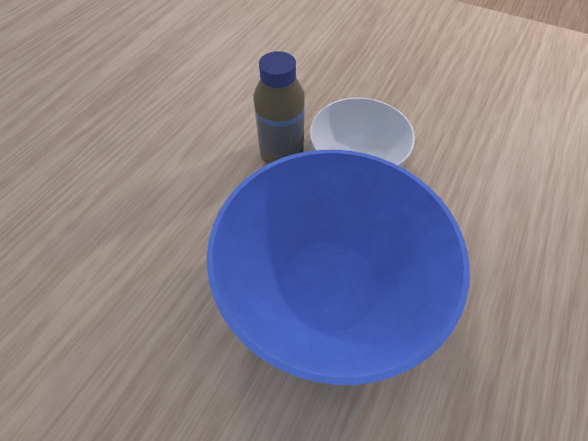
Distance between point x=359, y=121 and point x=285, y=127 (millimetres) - 102 mm
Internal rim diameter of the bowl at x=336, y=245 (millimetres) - 166 mm
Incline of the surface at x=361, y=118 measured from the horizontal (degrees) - 53°
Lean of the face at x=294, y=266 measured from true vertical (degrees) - 90°
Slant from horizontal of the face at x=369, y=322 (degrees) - 43°
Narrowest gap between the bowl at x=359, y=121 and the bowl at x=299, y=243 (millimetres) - 18 mm
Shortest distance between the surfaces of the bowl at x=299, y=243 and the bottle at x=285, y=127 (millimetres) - 45 mm
